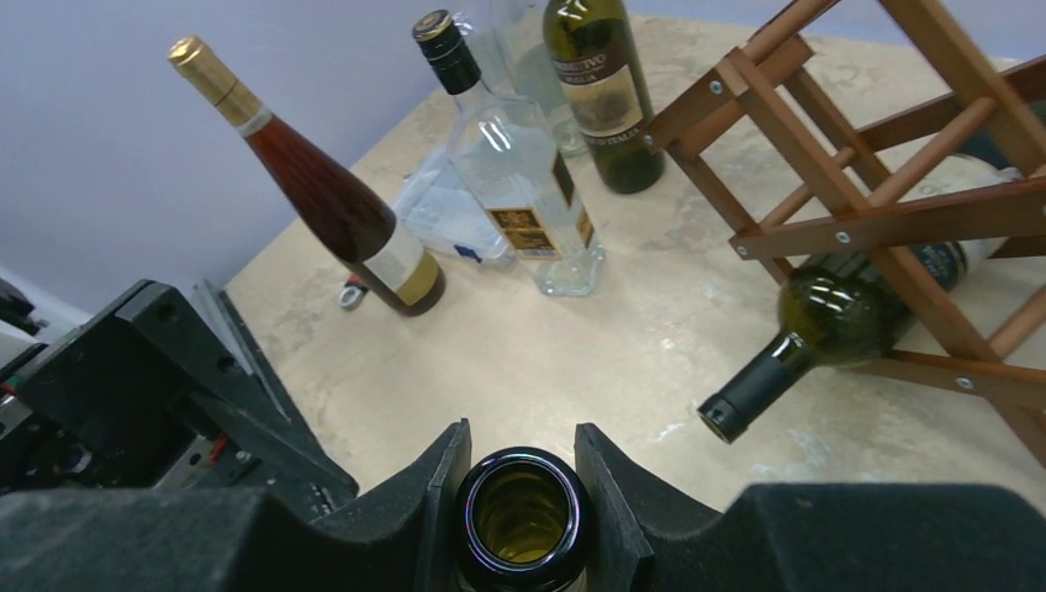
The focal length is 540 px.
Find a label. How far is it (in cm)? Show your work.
Pixel: (597, 80)
Opposite edges: (571, 106), (635, 85)
Size in the image = sqrt((635 - 571)^2 + (106 - 85)^2) = 67 px
Physical size: about 6.1 cm
Distance from the camera = focal length * physical size / size in the image = 540 * 6.1 / 67 = 49.2 cm
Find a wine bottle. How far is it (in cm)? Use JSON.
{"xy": [524, 506], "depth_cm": 11.9}
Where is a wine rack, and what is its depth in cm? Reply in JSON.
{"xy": [873, 225], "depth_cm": 25.9}
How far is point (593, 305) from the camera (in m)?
0.519
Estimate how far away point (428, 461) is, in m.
0.105
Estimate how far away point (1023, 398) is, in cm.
25.7
